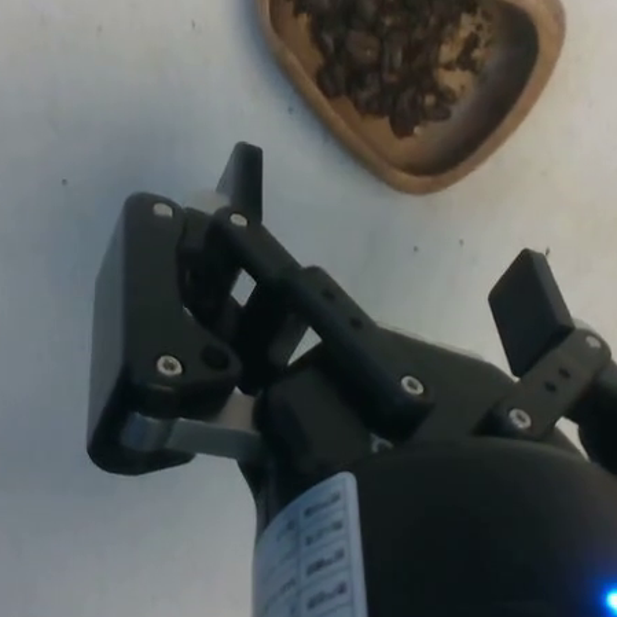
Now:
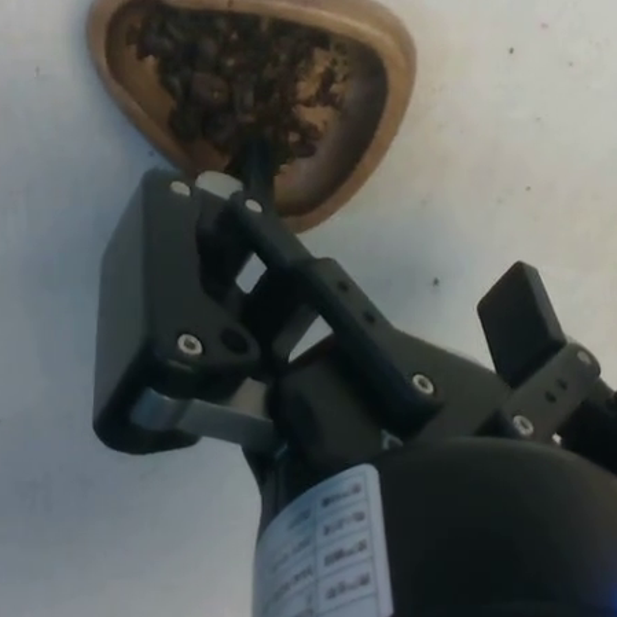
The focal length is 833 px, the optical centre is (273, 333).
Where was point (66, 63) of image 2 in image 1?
[223, 18]
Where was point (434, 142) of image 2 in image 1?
[564, 112]
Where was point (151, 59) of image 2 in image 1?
[305, 17]
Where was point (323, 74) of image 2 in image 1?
[467, 39]
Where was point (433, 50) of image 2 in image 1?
[574, 22]
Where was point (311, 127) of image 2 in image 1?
[448, 90]
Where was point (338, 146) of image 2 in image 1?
[473, 110]
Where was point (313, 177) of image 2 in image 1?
[445, 141]
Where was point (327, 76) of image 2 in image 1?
[471, 41]
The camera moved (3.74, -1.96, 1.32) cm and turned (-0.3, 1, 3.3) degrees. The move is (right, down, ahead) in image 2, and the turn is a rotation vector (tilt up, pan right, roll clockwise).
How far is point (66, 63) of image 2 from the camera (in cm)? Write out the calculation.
In image 1: (223, 18)
Lens distortion: small
Without the rotation = (223, 18) rotated by (0.3, -1, -3.3) degrees = (190, 16)
Disparity in x = 190 - 66 = 124 px
Pixels from centre = 190 - 273 = -83 px
Depth = (focal length × move right - pixels from centre × move ahead) / disparity = (833 × 3.74 - (-83) × 1.32) / 124 = (3115.42 - (-109.56)) / 124 = 3224.98 / 124 = 26.0 cm
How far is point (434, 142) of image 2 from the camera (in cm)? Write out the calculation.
In image 1: (564, 112)
Lens distortion: small
Without the rotation = (564, 112) rotated by (0.3, -1, -3.3) degrees = (535, 93)
Disparity in x = 535 - 434 = 101 px
Pixels from centre = 535 - 273 = 262 px
Depth = (focal length × move right - pixels from centre × move ahead) / disparity = (833 × 3.74 - 262 × 1.32) / 101 = (3115.42 - 345.84) / 101 = 2769.58 / 101 = 27.4 cm
